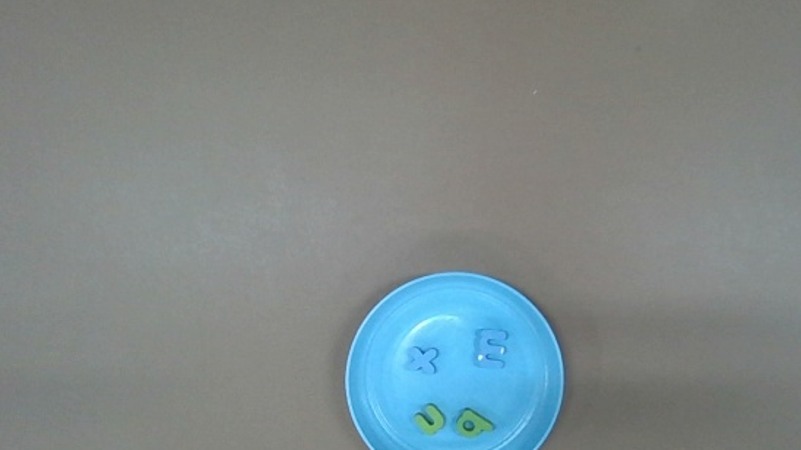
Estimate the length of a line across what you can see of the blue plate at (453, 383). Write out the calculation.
Physical span ≈ 20.0 cm
Edges: (347, 379), (563, 379)
Span in pixels = 563 − 347 = 216 px
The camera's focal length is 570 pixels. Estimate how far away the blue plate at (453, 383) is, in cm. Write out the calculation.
Distance = focal length × physical span / span in pixels = 570 × 20.0 / 216 = 52.8 cm
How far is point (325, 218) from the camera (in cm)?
53.4
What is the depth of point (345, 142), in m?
0.532
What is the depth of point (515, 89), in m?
0.538
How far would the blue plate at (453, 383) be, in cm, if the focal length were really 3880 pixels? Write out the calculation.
Distance = focal length × physical span / span in pixels = 3880 × 20.0 / 216 = 359.3 cm
